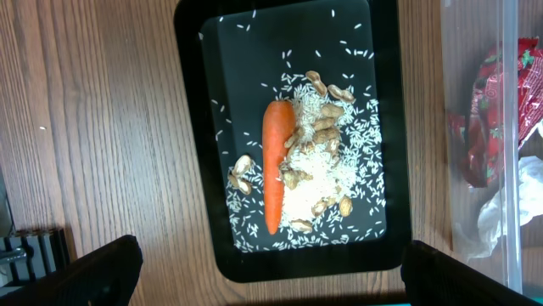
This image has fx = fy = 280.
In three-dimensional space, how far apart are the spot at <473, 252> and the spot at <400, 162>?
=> 4.7 inches
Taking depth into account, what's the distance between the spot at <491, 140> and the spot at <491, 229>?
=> 3.7 inches
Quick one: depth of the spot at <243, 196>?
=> 11.6 inches
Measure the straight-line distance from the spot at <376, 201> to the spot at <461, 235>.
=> 3.8 inches
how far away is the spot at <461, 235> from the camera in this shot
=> 11.3 inches
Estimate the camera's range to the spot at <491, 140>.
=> 9.0 inches
